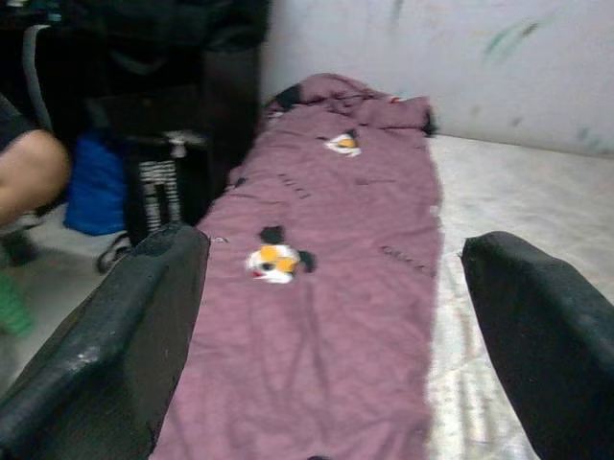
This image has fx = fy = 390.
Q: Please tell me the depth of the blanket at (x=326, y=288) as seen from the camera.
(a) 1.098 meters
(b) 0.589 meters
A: b
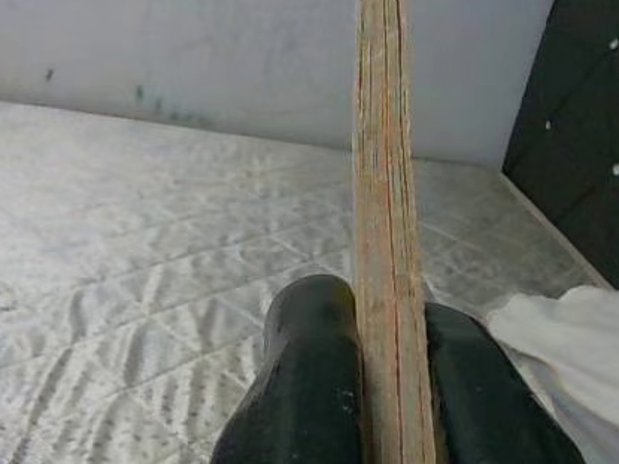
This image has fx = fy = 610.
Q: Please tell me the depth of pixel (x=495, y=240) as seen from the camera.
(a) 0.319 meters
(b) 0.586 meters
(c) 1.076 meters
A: c
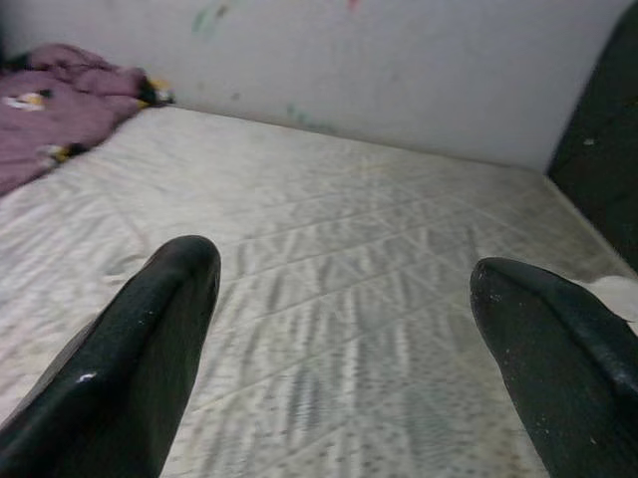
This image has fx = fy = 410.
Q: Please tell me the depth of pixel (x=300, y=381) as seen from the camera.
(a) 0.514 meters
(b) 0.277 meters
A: a
